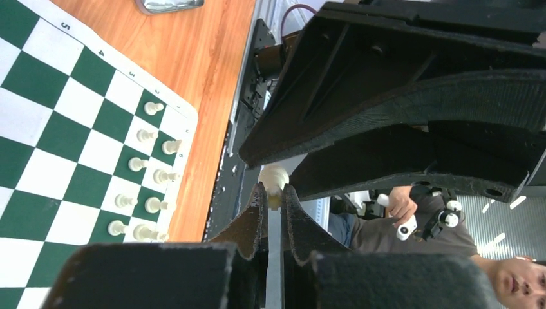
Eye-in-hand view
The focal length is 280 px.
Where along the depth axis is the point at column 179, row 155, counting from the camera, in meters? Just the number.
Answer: 0.382
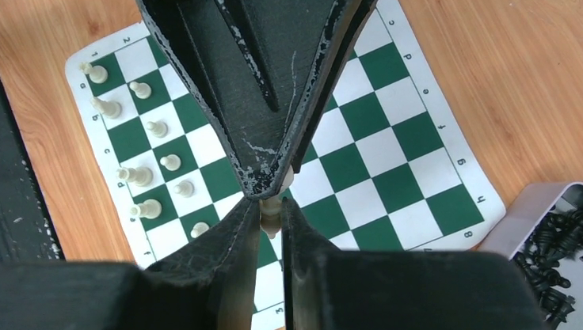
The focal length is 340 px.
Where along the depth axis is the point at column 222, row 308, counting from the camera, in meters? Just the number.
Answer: 0.066
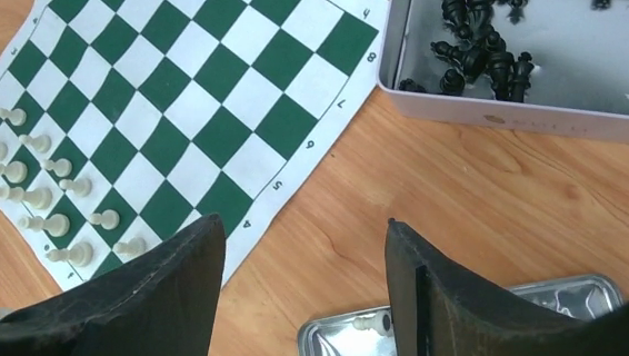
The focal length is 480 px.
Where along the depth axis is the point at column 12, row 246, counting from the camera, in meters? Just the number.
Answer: 0.427
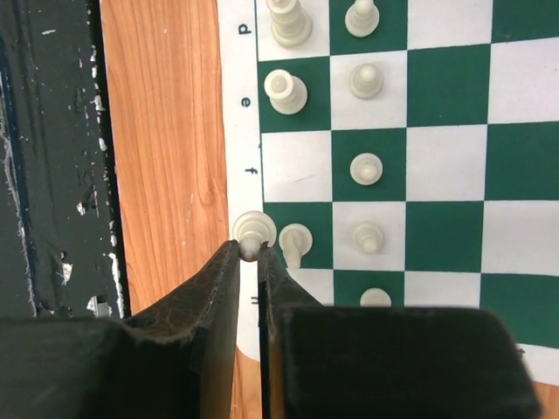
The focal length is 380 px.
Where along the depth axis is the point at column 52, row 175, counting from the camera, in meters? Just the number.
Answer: 0.225
